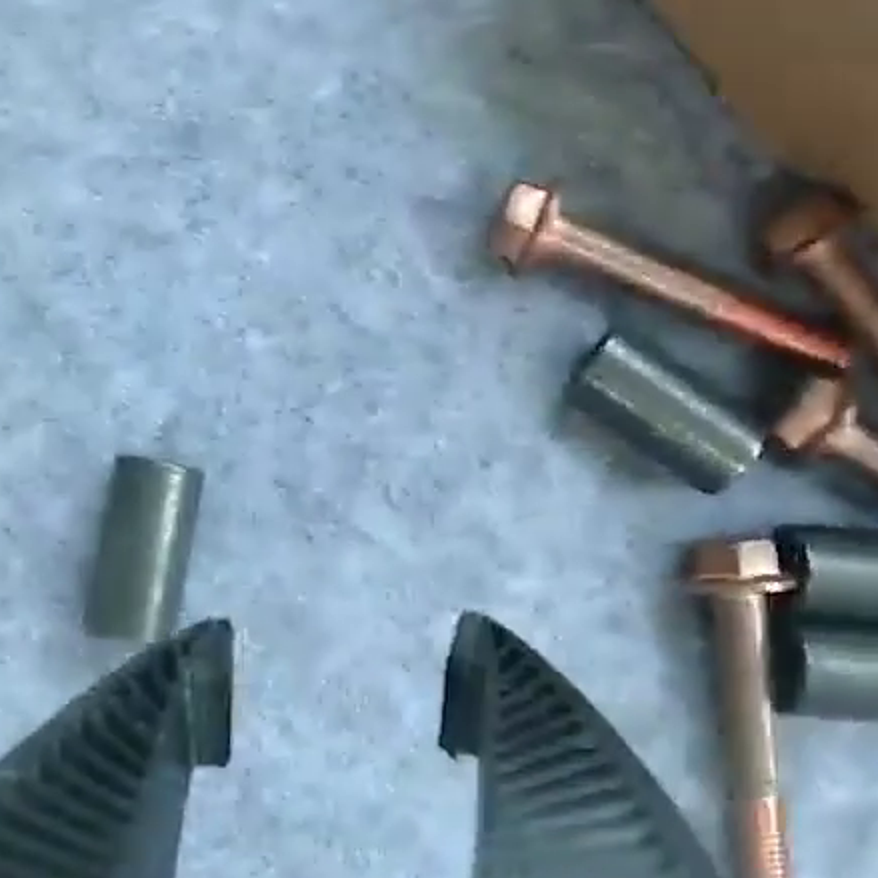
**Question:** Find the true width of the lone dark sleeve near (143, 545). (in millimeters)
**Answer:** 18 millimeters.

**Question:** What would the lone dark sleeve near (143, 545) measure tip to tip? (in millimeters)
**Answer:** 36 millimeters.

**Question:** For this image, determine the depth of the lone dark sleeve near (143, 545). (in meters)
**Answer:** 0.177 meters.

